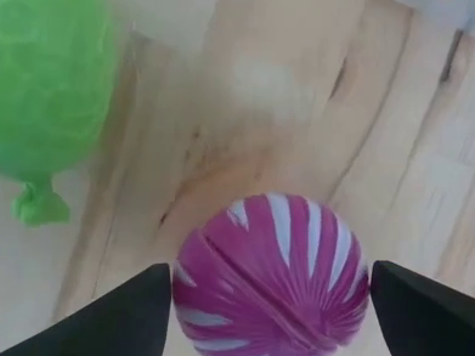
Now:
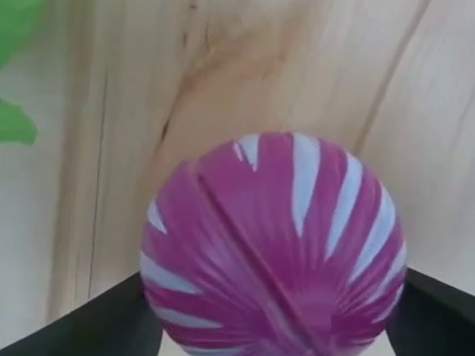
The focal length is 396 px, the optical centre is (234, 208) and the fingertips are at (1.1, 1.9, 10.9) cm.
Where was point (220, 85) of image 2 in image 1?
[209, 191]
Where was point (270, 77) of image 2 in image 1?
[248, 187]
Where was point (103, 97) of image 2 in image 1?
[120, 191]
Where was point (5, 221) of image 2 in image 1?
[22, 275]
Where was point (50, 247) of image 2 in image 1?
[56, 295]
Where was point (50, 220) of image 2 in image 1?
[60, 276]
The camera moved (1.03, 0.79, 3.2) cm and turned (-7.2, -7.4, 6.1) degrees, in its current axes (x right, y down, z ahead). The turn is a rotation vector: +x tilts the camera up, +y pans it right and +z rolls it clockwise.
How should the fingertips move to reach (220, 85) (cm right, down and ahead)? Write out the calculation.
In image 1: (209, 191)
Lens distortion: small
With the camera's turn undone = (209, 191) rotated by (7.2, 7.4, -6.1) degrees = (256, 141)
Parallax in y = 141 - 85 = 56 px
Pixels from centre = 141 - 208 = -67 px
Depth = (focal length × move down - pixels from centre × move ahead) / parallax = (396 × 0.79 - (-67) × 3.2) / 56 = (312.84 - (-214.4)) / 56 = 527.24 / 56 = 9.4 cm
Right of the camera = (x - centre x) × depth / focal length = (220 - 234) × 9.4 / 396 = -0.3 cm
Down from the camera = (y - centre y) × depth / focal length = (85 - 208) × 9.4 / 396 = -2.9 cm
Offset = (right, down, depth) - fingertips = (-0.3, -2.9, 9.4) - (1.1, 1.9, 10.9) = (-1.4, -4.8, -1.5) cm
Between the fingers? no
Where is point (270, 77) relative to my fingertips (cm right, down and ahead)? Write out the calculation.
In image 1: (248, 187)
Lens distortion: small
With the camera's turn undone = (248, 187) rotated by (7.2, 7.4, -6.1) degrees = (295, 132)
Parallax in y = 132 - 77 = 55 px
Pixels from centre = 132 - 208 = -76 px
Depth = (focal length × move down - pixels from centre × move ahead) / parallax = (396 × 0.79 - (-76) × 3.2) / 55 = (312.84 - (-243.2)) / 55 = 556.04 / 55 = 10.1 cm
Right of the camera = (x - centre x) × depth / focal length = (270 - 234) × 10.1 / 396 = 0.9 cm
Down from the camera = (y - centre y) × depth / focal length = (77 - 208) × 10.1 / 396 = -3.3 cm
Offset = (right, down, depth) - fingertips = (0.9, -3.3, 10.1) - (1.1, 1.9, 10.9) = (-0.2, -5.2, -0.8) cm
Between the fingers? no
